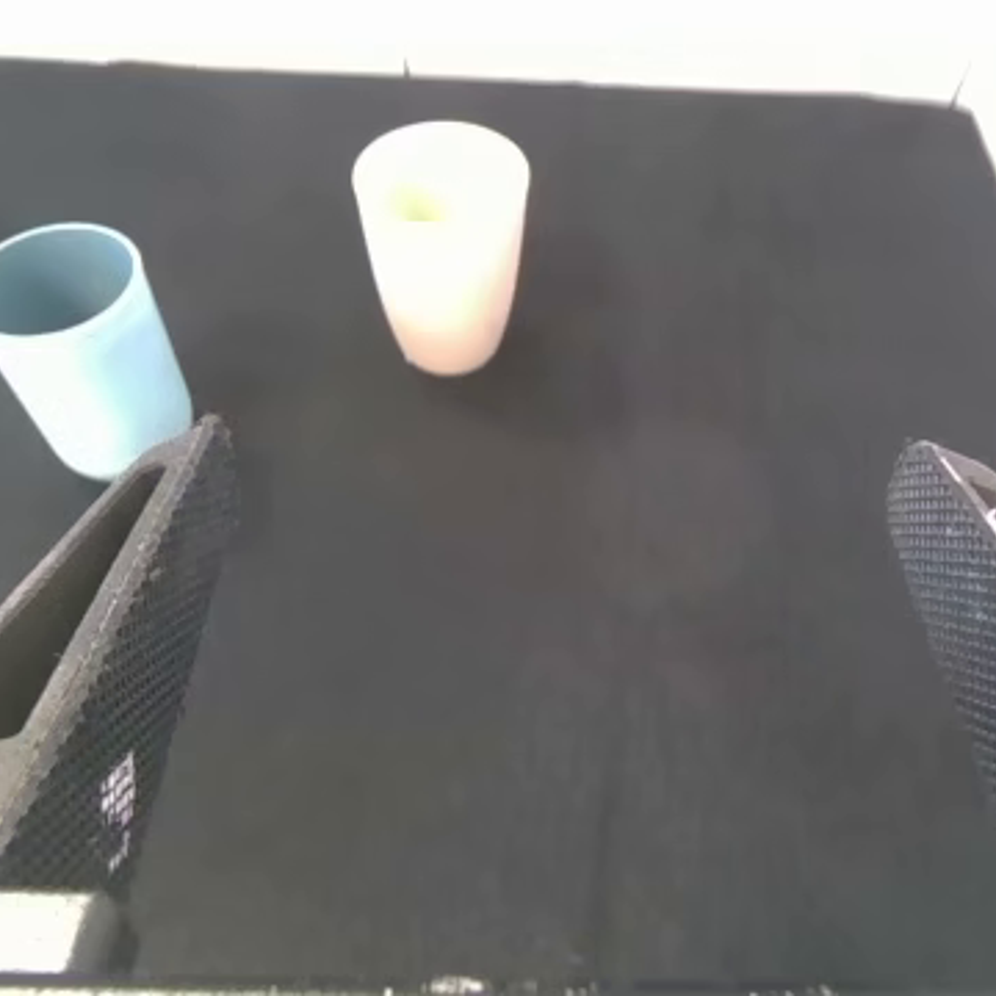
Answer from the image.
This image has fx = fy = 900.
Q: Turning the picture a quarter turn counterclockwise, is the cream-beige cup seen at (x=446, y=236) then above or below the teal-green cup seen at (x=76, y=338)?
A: Above
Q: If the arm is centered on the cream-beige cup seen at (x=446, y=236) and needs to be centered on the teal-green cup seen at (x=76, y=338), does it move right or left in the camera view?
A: Left
